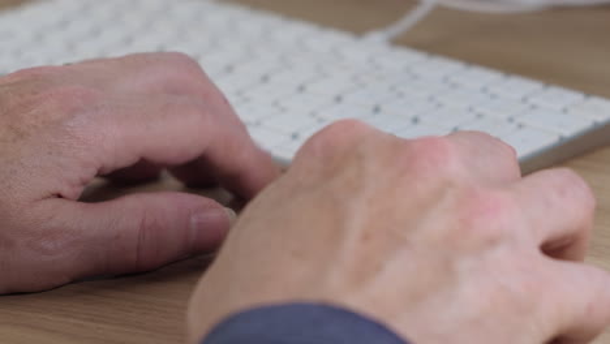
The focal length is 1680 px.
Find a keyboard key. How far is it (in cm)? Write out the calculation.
Pixel: (555, 121)
Edges: (515, 119), (592, 125)
Span in the image = √((592 - 515)² + (125 - 119)²) = 77 px
Real span ≈ 2.0 cm
Depth = focal length · real span / span in the image = 1680 · 2.0 / 77 = 43.6 cm
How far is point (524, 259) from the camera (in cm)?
31.7
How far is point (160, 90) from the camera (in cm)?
41.8
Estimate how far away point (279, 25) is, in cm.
52.8
